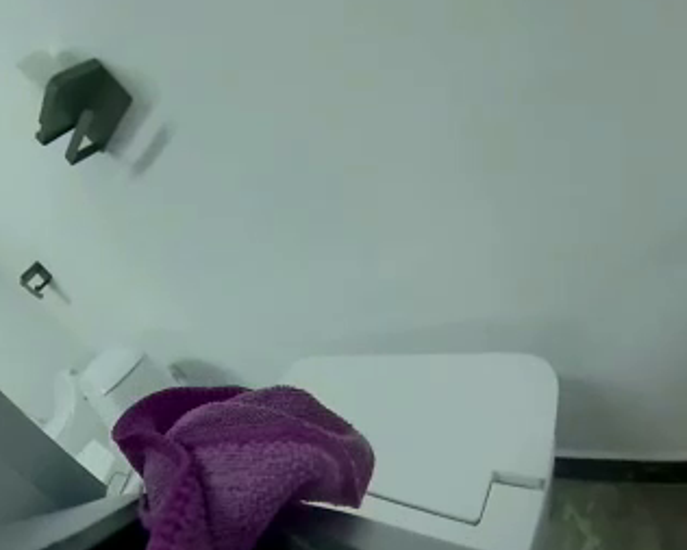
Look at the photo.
distance from camera to pixel <435, 375>:
418mm
distance from pixel <353, 72> to the cloth at pixel <218, 490>:
399mm
depth to the cloth at pixel <218, 490>:
78mm
camera-nearest of pixel <257, 292> and pixel <72, 264>:
pixel <257, 292>
pixel <353, 72> observed depth:
358mm
Distance (pixel <477, 201>, pixel <481, 181>):
24mm
pixel <477, 201> distance to camera:
408mm
